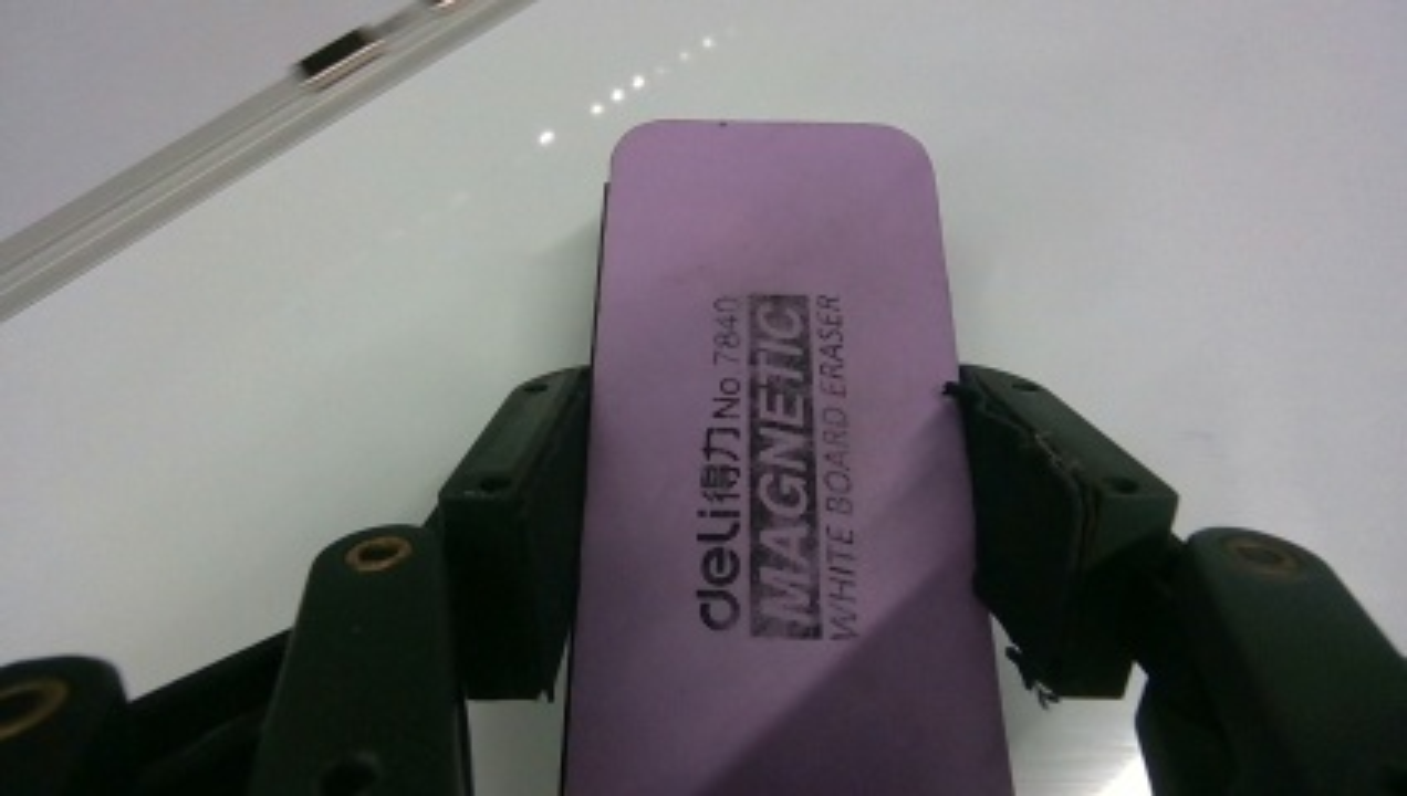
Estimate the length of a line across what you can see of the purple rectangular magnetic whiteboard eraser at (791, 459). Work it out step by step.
Real size ≈ 4.5 cm
Edges: (589, 459), (963, 459)
Size in the image = 963 - 589 = 374 px
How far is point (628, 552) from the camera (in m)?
0.081
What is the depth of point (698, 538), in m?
0.082
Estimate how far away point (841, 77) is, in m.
0.154
